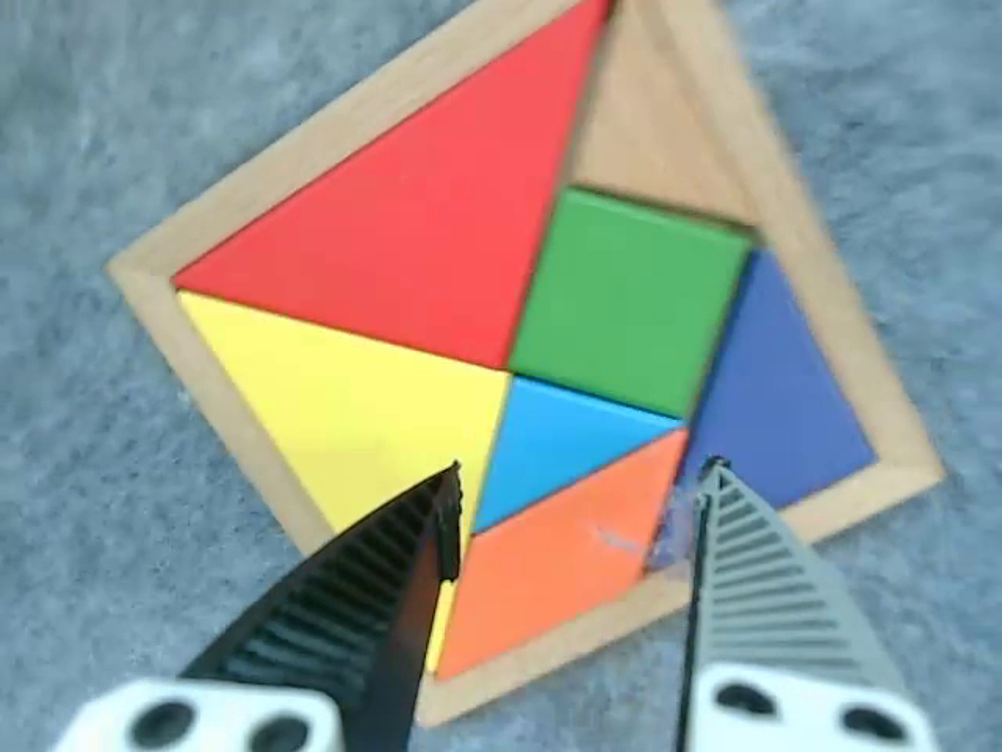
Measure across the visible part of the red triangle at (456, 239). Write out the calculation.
Real size ≈ 4.2 cm
Edge pixels: (385, 133), (514, 325)
Size in the image = sqrt((514 - 385)^2 + (325 - 133)^2) = 231 px
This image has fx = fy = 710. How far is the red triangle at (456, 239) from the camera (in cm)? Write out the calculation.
Depth = focal length * real size / size in the image = 710 * 4.2 / 231 = 12.9 cm
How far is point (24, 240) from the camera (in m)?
0.147
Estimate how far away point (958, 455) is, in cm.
14.1
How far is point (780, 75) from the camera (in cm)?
12.8
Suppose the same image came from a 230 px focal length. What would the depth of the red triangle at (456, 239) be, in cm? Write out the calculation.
Depth = focal length * real size / size in the image = 230 * 4.2 / 231 = 4.2 cm
